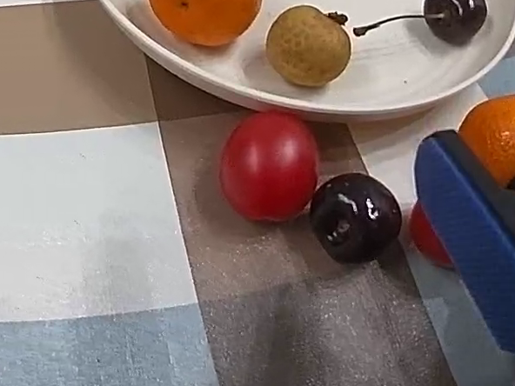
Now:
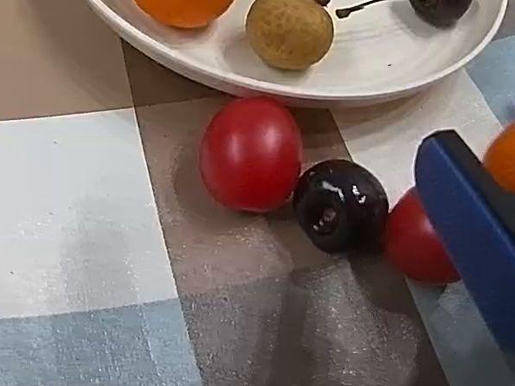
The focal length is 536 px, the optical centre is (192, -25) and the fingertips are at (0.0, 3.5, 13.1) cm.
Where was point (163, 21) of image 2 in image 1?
[185, 38]
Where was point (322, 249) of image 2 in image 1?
[336, 258]
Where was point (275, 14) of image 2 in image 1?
[294, 32]
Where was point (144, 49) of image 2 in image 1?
[168, 65]
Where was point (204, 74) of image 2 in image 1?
[225, 89]
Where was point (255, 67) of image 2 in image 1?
[274, 83]
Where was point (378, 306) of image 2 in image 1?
[391, 314]
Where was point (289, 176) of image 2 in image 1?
[305, 187]
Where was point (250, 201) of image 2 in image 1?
[268, 211]
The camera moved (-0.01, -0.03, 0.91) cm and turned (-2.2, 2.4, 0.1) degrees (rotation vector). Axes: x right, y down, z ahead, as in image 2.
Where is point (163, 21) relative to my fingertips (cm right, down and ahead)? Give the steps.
Match in image 1: (185, 38)
Lens distortion: small
Corrected for the turn = (185, 38) rotated by (2.2, -2.4, -0.1) degrees = (163, 17)
Shift in y = 17 - 21 = -4 px, too small to triangulate
Depth ≈ 22.5 cm
Right of the camera = (x - centre x) × depth / focal length = (163 - 192) × 22.5 / 536 = -1.2 cm
Down from the camera = (y - centre y) × depth / focal length = (21 - (-25)) × 22.5 / 536 = 1.9 cm
From the fingertips = (right, down, depth) - fingertips = (-1.2, 1.9, 22.5) - (0.0, 3.5, 13.1) = (-1.2, -1.6, 9.4) cm
Between the fingers? no
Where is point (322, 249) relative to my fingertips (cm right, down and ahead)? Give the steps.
Match in image 1: (336, 258)
Lens distortion: too large to triangulate
Depth ≈ 16.0 cm
Right of the camera ≈ 4.4 cm
Down from the camera ≈ 9.2 cm
From the fingertips = (right, down, depth) - fingertips = (4.4, 9.2, 16.0) - (0.0, 3.5, 13.1) = (4.4, 5.7, 2.9) cm
Between the fingers? no
